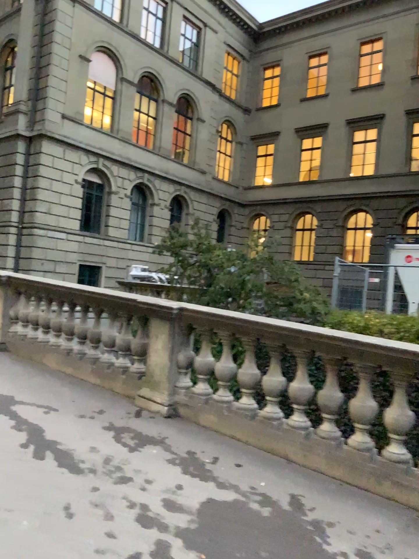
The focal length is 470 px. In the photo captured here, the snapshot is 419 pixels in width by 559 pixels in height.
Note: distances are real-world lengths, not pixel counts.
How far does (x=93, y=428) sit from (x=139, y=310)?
1318 millimetres

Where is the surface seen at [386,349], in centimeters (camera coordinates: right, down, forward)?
(122, 52, 320)

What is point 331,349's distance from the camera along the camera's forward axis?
348cm

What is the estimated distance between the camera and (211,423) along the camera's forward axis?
411cm

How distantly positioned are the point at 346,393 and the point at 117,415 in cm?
205

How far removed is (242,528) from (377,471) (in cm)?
114

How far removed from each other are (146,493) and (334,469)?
1.39m

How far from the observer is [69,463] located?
324 cm

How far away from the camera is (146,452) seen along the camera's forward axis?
3.54 m

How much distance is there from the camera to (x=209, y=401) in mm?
4188

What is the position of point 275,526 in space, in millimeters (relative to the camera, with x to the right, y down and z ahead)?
(387, 1476, 2717)

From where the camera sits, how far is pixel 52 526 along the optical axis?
2502 millimetres

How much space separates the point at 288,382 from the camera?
3.77m

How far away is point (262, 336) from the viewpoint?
3.89 meters

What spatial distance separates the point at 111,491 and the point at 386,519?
5.65 feet

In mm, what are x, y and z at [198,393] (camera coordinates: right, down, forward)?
(-93, 1096, 4262)

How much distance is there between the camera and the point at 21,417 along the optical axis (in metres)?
3.98
